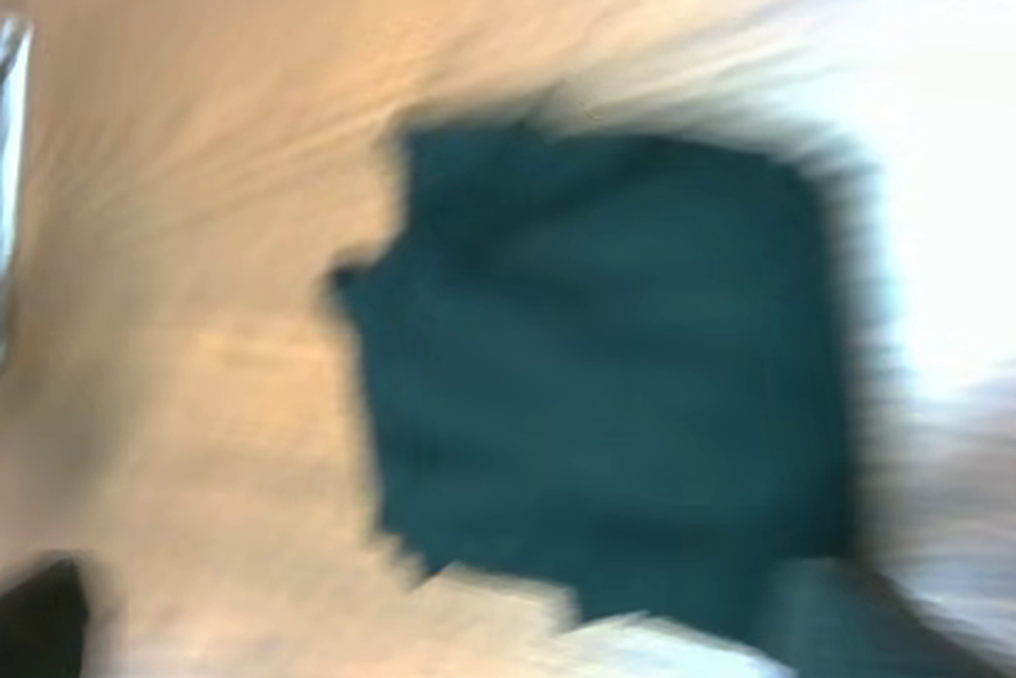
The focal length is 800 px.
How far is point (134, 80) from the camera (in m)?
0.483
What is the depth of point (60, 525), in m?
0.515
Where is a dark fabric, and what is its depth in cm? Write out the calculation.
Position in the image: (596, 315)
Edge pixels: (362, 356), (845, 402)
Span in pixels = sqrt((845 - 362)**2 + (402 - 356)**2) = 485 px
True span ~ 18.4 cm
Distance = focal length * true span / span in pixels = 800 * 18.4 / 485 = 30.4 cm
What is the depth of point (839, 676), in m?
0.083
